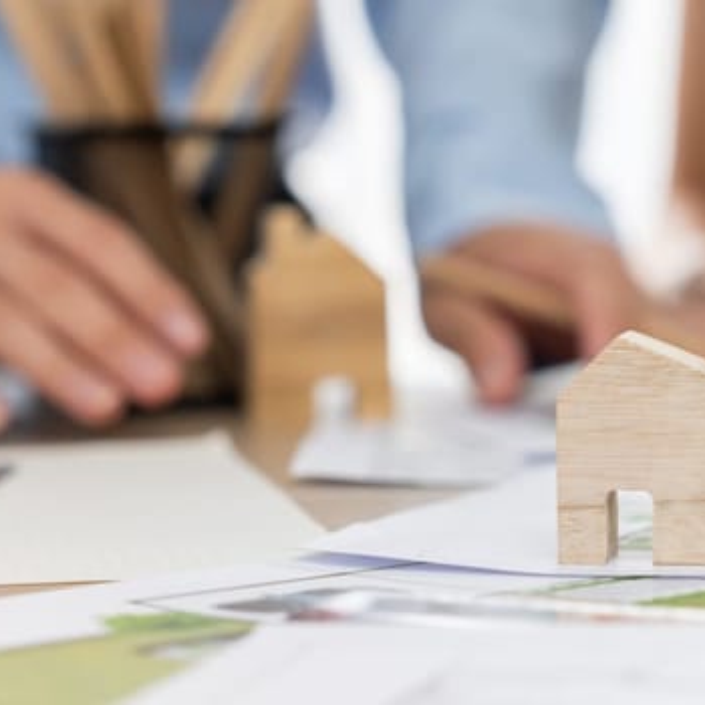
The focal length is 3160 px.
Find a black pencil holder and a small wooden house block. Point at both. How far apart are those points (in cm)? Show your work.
Black pencil holder: pixel (180, 216), depth ~ 104.1 cm
Small wooden house block: pixel (683, 454), depth ~ 72.8 cm
Difference in the image plane ~ 15.3 cm
Depth difference = 104.1 - 72.8 = 31.3 cm
Straight-line distance = sqrt(difference in the image plane**2 + depth difference**2) = sqrt(15.3**2 + 31.3**2) = 34.8 cm
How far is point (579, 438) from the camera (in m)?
0.73
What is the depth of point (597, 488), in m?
0.73
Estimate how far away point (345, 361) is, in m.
1.04
